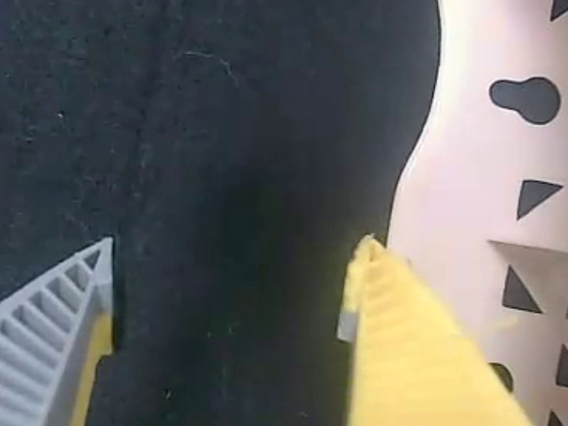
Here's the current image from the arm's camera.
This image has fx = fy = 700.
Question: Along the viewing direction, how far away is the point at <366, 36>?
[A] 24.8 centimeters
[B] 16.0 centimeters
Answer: [B]

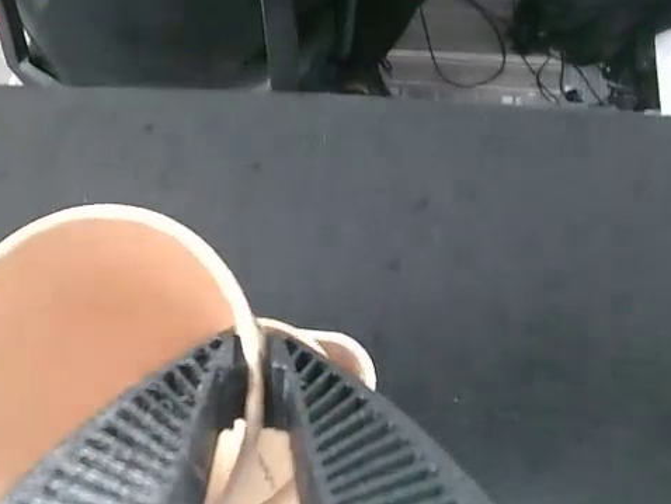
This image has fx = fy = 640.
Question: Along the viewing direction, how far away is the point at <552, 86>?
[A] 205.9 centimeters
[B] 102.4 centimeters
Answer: [B]

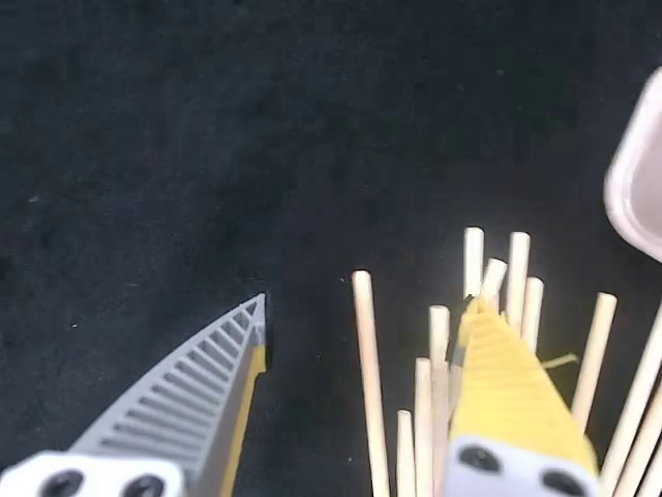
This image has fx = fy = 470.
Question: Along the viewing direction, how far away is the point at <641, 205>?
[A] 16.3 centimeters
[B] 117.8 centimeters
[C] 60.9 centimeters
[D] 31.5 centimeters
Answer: [A]

